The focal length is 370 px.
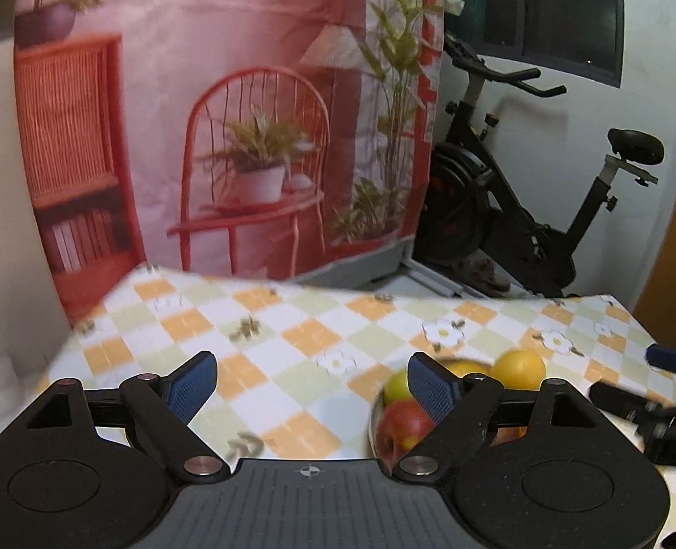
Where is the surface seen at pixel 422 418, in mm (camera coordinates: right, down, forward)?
(65, 108, 258)

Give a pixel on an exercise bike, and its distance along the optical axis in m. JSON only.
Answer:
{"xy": [523, 241], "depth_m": 1.193}

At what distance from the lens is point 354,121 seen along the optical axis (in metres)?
0.997

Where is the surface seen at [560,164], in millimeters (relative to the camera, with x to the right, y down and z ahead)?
(918, -442, 1252)

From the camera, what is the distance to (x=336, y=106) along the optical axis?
0.929 m

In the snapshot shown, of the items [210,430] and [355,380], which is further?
[355,380]

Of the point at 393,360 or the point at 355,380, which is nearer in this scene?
the point at 355,380

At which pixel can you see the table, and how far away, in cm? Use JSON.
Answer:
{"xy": [269, 332], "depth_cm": 44.6}

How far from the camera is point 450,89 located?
50.53 inches

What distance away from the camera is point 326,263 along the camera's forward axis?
1.172 meters

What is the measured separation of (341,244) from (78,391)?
1118 mm

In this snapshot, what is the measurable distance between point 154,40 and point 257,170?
405 mm

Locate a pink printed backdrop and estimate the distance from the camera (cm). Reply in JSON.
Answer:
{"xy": [230, 112], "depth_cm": 73.2}

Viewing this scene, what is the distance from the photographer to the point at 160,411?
0.077 meters

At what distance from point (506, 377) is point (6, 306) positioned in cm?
117.9

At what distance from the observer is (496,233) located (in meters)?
1.329

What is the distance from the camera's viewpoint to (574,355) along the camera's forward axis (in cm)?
43.6

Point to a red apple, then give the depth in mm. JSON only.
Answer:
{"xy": [401, 425], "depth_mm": 256}

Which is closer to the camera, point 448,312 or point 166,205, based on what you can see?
point 448,312

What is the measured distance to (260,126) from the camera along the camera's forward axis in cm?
80.2

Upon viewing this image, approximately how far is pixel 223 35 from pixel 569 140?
130.3 centimetres
